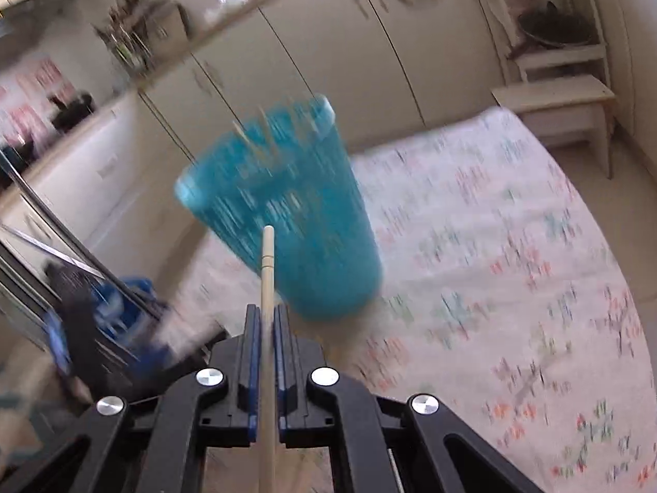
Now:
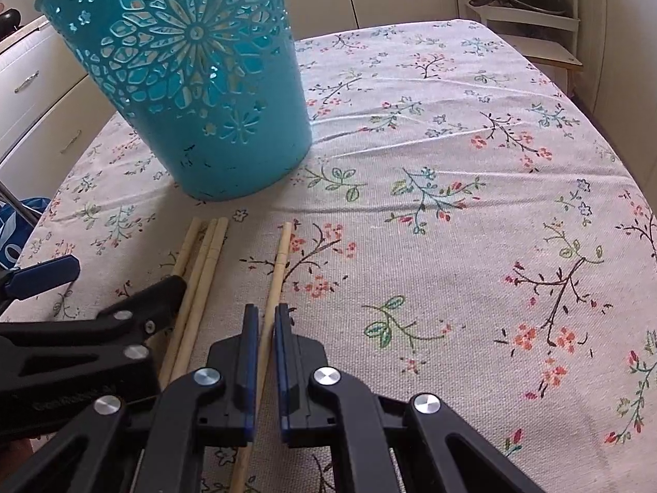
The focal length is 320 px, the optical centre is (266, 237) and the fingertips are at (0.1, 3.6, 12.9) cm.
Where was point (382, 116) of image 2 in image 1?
[430, 244]
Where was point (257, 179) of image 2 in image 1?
[343, 307]
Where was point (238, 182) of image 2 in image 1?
[330, 310]
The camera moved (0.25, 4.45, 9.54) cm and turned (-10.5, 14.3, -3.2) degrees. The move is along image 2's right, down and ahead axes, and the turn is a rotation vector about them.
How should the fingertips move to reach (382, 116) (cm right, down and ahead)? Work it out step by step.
In image 1: (430, 244)
Lens distortion: too large to triangulate
Depth by eye ≈ 19.5 cm
Right of the camera ≈ 7.9 cm
Down from the camera ≈ -8.2 cm
Offset = (right, down, depth) - fingertips = (7.9, -8.2, 19.5) - (0.1, 3.6, 12.9) = (7.8, -11.8, 6.6) cm
Between the fingers? no
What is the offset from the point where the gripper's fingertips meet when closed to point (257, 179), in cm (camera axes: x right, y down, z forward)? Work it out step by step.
In image 1: (343, 307)
Lens distortion: small
Corrected for the turn = (343, 307) rotated by (10.5, -14.3, 3.2) degrees = (259, 248)
Parallax in y = 248 - 179 = 69 px
Pixels from centre = 248 - 237 = 11 px
Depth = (focal length · move down - pixels from centre · move ahead) / parallax = (320 · 4.45 - 11 · 9.54) / 69 = (1424 - 104.94) / 69 = 1319.06 / 69 = 19.1 cm
Right of the camera = (x - centre x) · depth / focal length = (257 - 266) · 19.1 / 320 = -0.5 cm
Down from the camera = (y - centre y) · depth / focal length = (179 - 237) · 19.1 / 320 = -3.5 cm
Offset = (right, down, depth) - fingertips = (-0.5, -3.5, 19.1) - (0.1, 3.6, 12.9) = (-0.6, -7.1, 6.2) cm
Between the fingers? no
